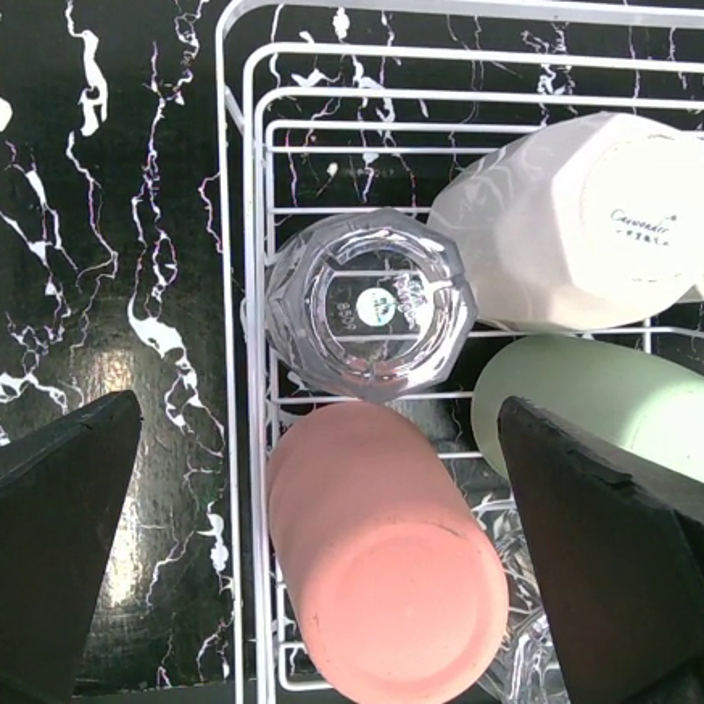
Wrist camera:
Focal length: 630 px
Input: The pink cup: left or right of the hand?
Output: right
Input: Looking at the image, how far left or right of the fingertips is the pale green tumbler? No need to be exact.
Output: right by 4 inches
